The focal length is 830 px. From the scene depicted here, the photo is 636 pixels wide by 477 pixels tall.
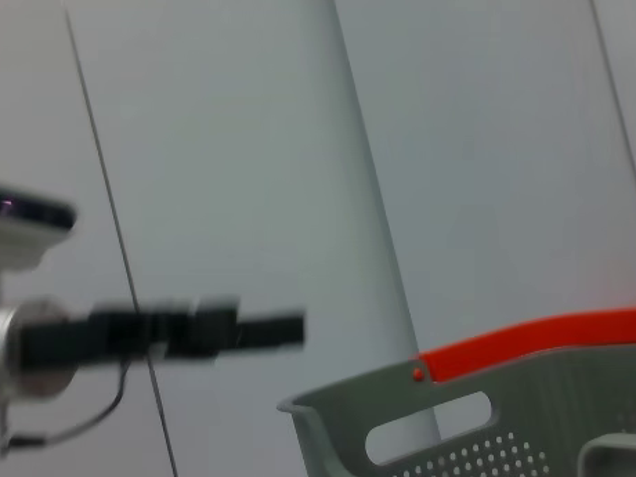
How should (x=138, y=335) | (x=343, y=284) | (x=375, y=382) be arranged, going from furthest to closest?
(x=343, y=284), (x=375, y=382), (x=138, y=335)

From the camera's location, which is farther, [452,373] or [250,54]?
[250,54]

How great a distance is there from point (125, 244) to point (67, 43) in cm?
21.3

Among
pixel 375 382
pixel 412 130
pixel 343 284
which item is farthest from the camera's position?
pixel 343 284

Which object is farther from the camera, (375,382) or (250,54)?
(250,54)

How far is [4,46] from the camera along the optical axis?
0.829 m

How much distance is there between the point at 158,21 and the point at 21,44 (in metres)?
0.143

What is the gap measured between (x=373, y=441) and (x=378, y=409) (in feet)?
1.221

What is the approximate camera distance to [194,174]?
0.892 meters

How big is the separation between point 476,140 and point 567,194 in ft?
0.376

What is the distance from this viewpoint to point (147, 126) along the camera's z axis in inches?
34.53

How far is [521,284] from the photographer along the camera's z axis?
0.712 m

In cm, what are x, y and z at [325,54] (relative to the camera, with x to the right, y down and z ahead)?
(0.9, -21.1, 95.8)

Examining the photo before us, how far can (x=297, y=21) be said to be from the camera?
949mm

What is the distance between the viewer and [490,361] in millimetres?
625

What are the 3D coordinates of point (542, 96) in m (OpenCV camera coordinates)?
(0.173, -0.110, 0.650)

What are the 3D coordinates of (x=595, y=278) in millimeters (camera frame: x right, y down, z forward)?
(207, 30, 633)

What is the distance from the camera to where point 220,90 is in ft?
2.986

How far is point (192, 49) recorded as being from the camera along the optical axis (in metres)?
0.903

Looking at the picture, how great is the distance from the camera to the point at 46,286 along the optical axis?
82.4 centimetres

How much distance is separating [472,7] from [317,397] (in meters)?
0.360

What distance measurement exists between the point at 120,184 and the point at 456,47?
36.6cm

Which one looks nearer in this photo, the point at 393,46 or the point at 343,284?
the point at 393,46
